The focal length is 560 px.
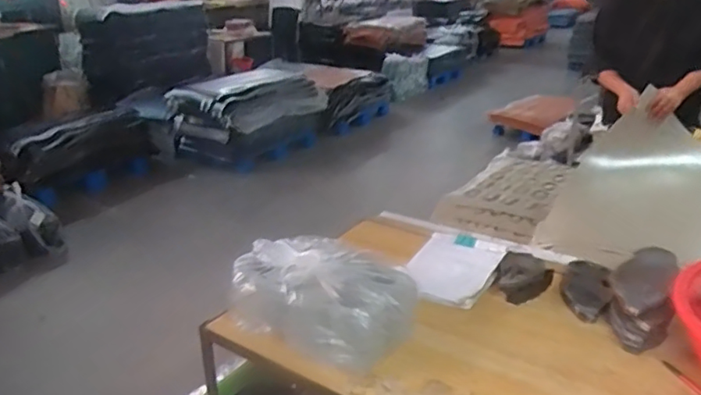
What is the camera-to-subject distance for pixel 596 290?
125.2cm

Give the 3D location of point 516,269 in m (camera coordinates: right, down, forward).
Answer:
(0.371, 0.162, 1.260)

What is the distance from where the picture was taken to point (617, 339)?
1.120m

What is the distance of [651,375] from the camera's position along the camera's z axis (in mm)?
1035

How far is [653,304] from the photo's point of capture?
1.073m

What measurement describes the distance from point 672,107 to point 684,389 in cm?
153.4

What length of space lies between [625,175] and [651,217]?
0.284m

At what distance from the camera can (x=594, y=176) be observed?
2070 mm

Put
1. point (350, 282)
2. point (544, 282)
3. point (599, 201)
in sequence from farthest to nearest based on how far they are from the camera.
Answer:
point (599, 201), point (544, 282), point (350, 282)

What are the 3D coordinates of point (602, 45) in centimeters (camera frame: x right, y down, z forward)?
(102.4, -61.8, 229.1)

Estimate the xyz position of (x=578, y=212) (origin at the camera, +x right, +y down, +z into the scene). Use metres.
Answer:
(0.774, 0.052, 1.909)

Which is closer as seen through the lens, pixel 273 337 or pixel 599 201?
pixel 273 337

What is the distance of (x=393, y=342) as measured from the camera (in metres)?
1.090

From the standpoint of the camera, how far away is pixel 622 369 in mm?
1059

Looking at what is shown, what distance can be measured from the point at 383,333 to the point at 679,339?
1.897 feet

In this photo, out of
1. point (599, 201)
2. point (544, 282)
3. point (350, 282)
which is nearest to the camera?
point (350, 282)

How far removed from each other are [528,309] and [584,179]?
3.335 feet

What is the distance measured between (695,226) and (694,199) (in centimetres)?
19.0

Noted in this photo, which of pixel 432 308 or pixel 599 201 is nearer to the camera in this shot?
pixel 432 308

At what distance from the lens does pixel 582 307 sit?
3.932ft

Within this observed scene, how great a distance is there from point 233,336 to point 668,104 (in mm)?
1901

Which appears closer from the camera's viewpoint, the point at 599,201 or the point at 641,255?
the point at 641,255

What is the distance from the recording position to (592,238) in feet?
5.930
